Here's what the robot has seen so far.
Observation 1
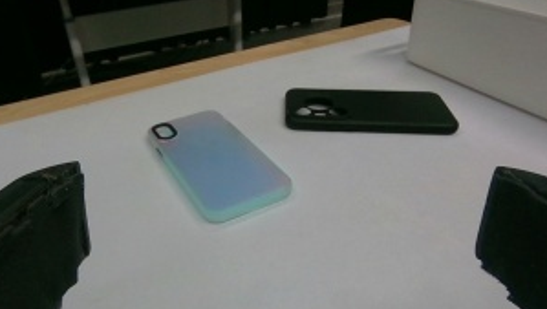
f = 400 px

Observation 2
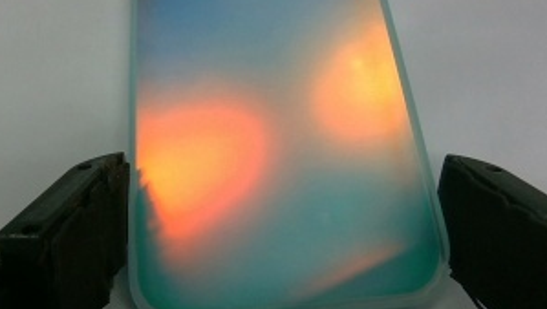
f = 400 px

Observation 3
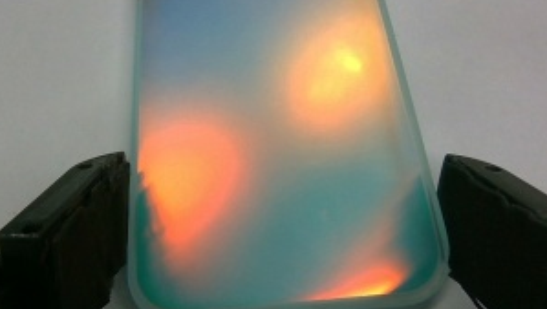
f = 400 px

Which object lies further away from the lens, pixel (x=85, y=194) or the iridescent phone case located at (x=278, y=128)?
I'd go with the iridescent phone case located at (x=278, y=128).
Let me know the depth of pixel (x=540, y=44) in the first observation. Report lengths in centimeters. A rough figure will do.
I'd estimate 39 centimetres.
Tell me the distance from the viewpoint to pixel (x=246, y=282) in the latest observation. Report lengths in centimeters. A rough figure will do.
The depth is 8 centimetres.
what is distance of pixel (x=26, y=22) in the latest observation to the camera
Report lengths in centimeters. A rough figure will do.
Approximately 13 centimetres.
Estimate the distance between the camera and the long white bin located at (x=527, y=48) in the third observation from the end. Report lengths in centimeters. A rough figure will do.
Its depth is about 40 centimetres.
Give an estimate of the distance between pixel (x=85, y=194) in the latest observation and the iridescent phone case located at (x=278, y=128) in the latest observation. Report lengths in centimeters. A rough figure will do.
Roughly 5 centimetres in a straight line.
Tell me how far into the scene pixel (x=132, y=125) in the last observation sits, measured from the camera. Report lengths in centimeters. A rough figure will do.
Estimated at 10 centimetres.
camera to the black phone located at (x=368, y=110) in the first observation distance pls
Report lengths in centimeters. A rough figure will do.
Roughly 40 centimetres from the viewpoint.
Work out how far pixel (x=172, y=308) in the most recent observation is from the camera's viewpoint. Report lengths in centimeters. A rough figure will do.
8 centimetres from the camera.
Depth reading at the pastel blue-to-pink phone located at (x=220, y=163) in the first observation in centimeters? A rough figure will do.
Maybe 32 centimetres.
